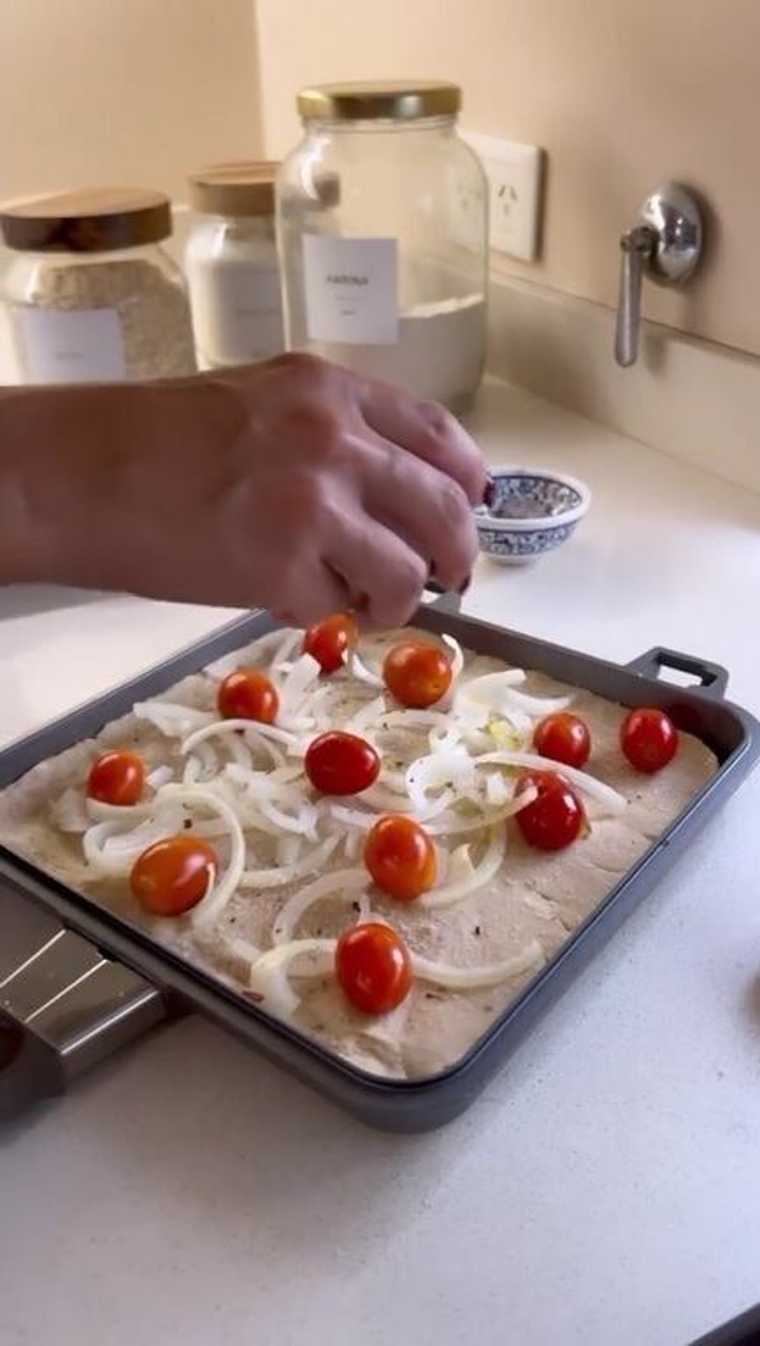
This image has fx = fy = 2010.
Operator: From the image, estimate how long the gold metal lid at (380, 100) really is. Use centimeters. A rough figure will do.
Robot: 11cm
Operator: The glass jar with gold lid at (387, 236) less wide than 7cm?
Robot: no
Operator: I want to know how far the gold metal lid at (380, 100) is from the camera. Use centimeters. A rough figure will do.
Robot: 137cm
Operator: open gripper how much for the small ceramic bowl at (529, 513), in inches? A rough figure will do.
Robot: 3in
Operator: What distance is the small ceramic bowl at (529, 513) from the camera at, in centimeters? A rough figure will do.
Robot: 133cm
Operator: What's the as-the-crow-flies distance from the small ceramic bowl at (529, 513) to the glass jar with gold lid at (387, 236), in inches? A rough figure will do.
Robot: 11in
